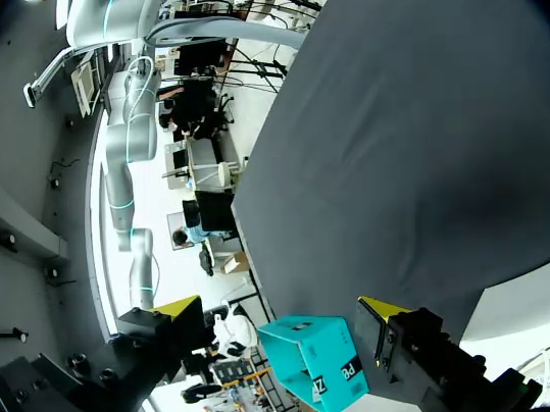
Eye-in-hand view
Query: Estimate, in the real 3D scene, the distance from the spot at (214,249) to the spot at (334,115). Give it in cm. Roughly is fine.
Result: They're about 258 cm apart.
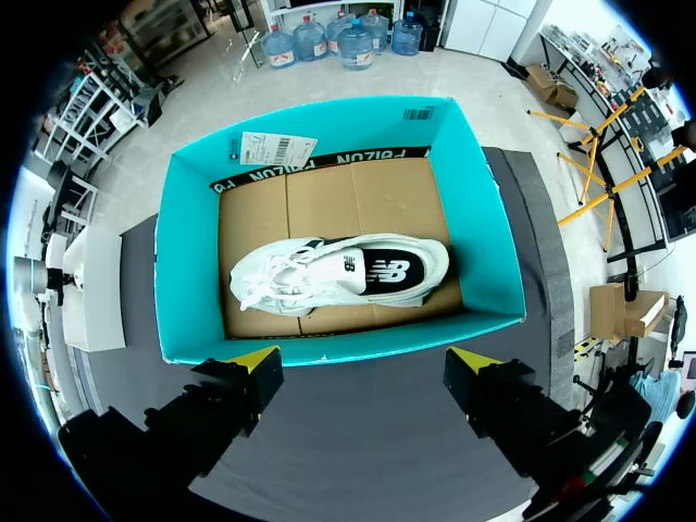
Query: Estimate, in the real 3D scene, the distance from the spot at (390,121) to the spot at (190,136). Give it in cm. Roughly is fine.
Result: They're about 205 cm apart.
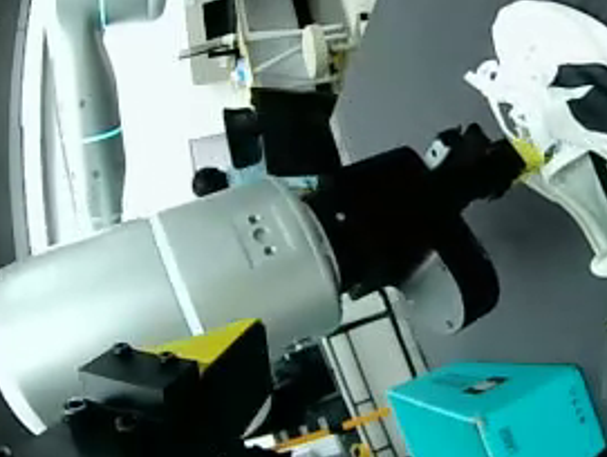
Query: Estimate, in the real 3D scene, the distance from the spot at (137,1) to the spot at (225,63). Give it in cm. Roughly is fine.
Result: They're about 328 cm apart.
